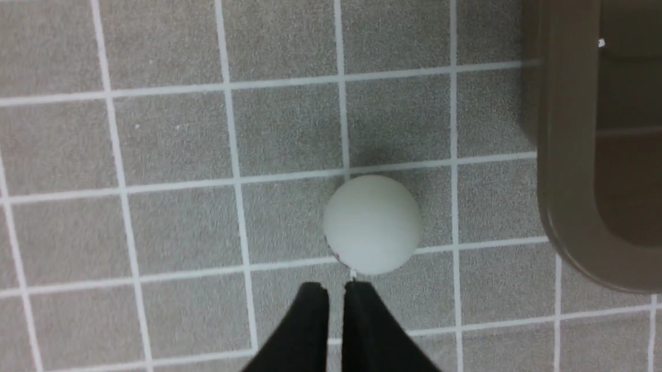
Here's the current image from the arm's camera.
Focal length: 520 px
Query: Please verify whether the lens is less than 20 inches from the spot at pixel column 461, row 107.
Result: yes
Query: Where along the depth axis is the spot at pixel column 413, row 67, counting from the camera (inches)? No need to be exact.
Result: 9
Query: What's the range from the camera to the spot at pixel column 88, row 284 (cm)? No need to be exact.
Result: 22
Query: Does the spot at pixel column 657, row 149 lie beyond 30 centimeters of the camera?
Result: no
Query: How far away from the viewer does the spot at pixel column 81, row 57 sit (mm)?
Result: 208
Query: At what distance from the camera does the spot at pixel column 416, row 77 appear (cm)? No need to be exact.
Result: 22
